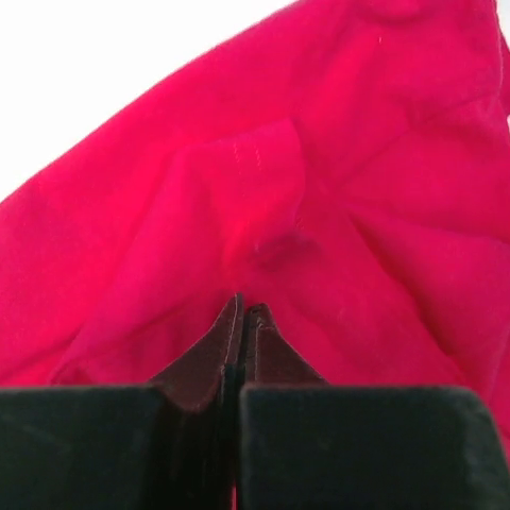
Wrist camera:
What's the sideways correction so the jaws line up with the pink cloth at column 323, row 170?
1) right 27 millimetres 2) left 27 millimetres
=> 1)
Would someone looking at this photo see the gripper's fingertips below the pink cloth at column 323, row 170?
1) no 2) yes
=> 2)
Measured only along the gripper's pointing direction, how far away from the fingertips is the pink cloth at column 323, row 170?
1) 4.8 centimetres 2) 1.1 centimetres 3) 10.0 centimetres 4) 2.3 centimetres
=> 1)
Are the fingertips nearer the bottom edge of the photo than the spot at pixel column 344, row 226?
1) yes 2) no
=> 1)
